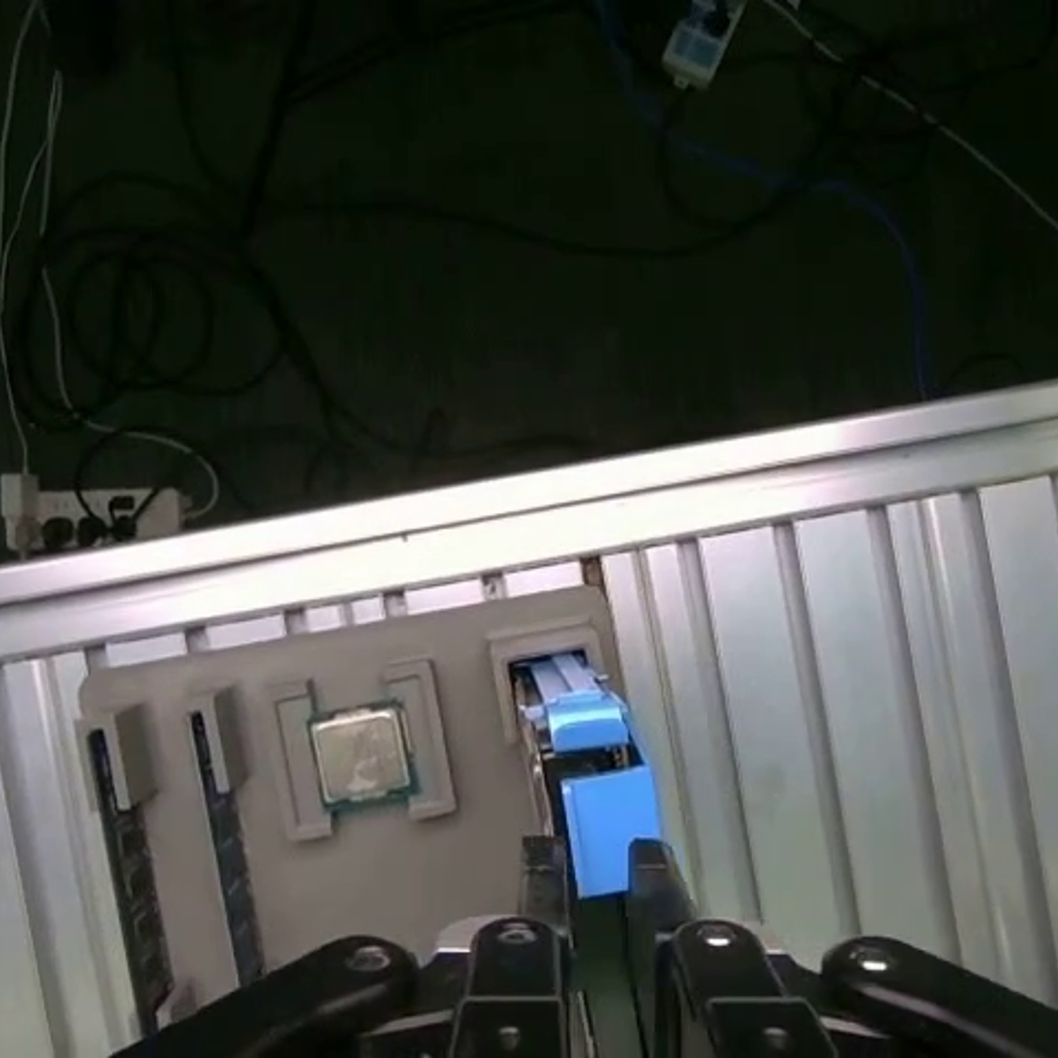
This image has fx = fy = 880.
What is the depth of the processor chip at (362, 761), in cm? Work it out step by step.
Actual size ≈ 3.5 cm
Endpoints: (353, 709), (370, 801)
Size in the image = √((370 - 353)² + (801 - 709)²) = 94 px
Depth = focal length · actual size / size in the image = 880 · 3.5 / 94 = 32.8 cm
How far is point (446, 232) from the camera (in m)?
1.16
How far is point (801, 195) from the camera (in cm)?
119.0
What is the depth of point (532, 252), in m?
1.17
